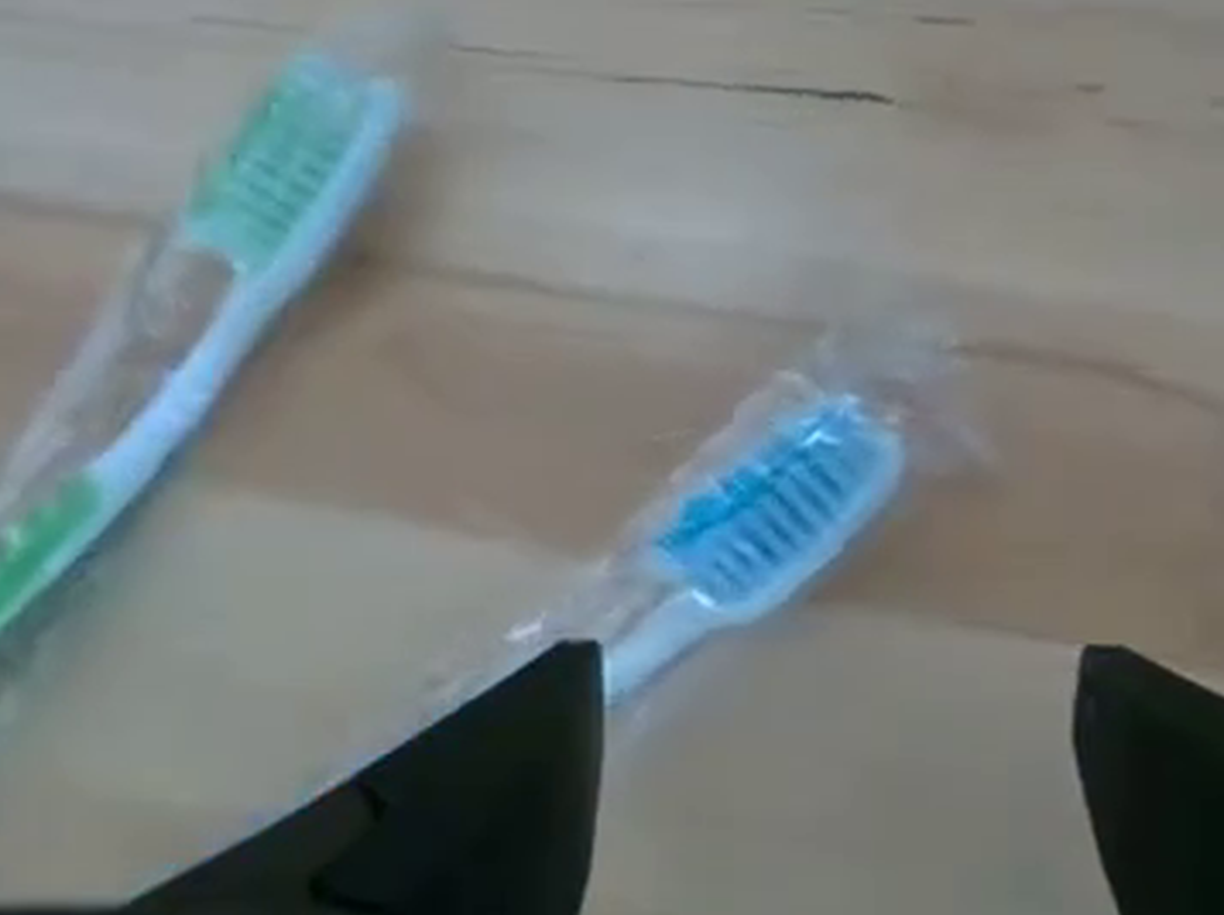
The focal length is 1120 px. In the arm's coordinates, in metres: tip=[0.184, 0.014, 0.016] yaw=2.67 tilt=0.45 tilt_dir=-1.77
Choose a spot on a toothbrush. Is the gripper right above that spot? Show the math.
Toothbrush: at (752, 539)
Spot straight below the gripper: (851, 667)
Gap right in the image ≈ -0.013 m
Gap up in the image ≈ 0.016 m
Image right, in the arm's axes = (cos(yaw), sin(yaw)) = (cos(2.67), sin(2.67)) = (-0.891, 0.454)
Image up, in the arm's axes = (-sin(yaw), cos(yaw)) = (-0.454, -0.891)
Move = gap right · image right + gap up · image up = -0.013 · (-0.891, 0.454) + 0.016 · (-0.454, -0.891) = (0.004, -0.020) m
New position = tip + move = (0.184, 0.014) + (0.004, -0.020) = (0.188, -0.006) m
Distance to move = √(0.004² + (-0.020)²) = 0.02040 m
Lined up (within 0.02 m)? 0.02040 ≥ 0.02, so no
